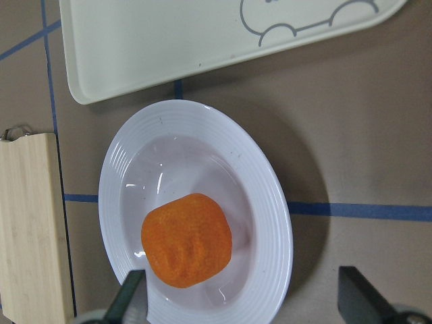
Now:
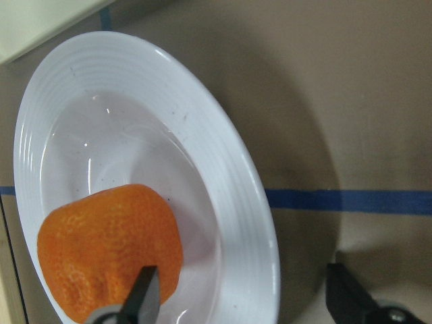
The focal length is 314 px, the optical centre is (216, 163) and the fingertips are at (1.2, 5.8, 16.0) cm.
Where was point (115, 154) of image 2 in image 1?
[178, 174]
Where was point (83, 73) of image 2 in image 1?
[168, 122]
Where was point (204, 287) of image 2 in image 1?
[243, 264]
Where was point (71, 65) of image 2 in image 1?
[160, 117]
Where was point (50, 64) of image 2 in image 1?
[143, 114]
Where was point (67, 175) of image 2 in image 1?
[140, 187]
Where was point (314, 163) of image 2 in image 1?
[314, 186]
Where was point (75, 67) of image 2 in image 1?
[163, 118]
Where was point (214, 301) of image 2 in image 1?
[251, 269]
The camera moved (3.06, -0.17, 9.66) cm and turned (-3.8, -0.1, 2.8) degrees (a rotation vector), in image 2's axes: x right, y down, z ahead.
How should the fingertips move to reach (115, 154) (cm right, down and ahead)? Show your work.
Match in image 1: (178, 174)
Lens distortion: small
Without the rotation = (178, 174) rotated by (3.8, 0.1, -2.8) degrees = (179, 155)
Parallax in x = 179 − 115 = 64 px
Pixels from centre = 179 − 216 = -37 px
Depth = (focal length × move right − pixels from centre × move ahead) / parallax = (314 × 3.06 − (-37) × 9.66) / 64 = (960.84 − (-357.42)) / 64 = 1318.26 / 64 = 20.6 cm
Right of the camera = (x − centre x) × depth / focal length = (115 − 216) × 20.6 / 314 = -6.6 cm
Down from the camera = (y − centre y) × depth / focal length = (154 − 163) × 20.6 / 314 = -0.6 cm
From the fingertips = (right, down, depth) − fingertips = (-6.6, -0.6, 20.6) − (1.2, 5.8, 16.0) = (-7.8, -6.4, 4.6) cm
Would the fingertips close on that exact spot? no
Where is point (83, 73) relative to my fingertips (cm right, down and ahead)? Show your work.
Match in image 1: (168, 122)
Lens distortion: small
Without the rotation = (168, 122) rotated by (3.8, 0.1, -2.8) degrees = (166, 103)
Parallax in x = 166 − 83 = 83 px
Pixels from centre = 166 − 216 = -50 px
Depth = (focal length × move right − pixels from centre × move ahead) / parallax = (314 × 3.06 − (-50) × 9.66) / 83 = (960.84 − (-483)) / 83 = 1443.84 / 83 = 17.4 cm
Right of the camera = (x − centre x) × depth / focal length = (83 − 216) × 17.4 / 314 = -7.4 cm
Down from the camera = (y − centre y) × depth / focal length = (73 − 163) × 17.4 / 314 = -5.0 cm
From the fingertips = (right, down, depth) − fingertips = (-7.4, -5.0, 17.4) − (1.2, 5.8, 16.0) = (-8.6, -10.8, 1.4) cm
Would the fingertips close on that exact spot? no
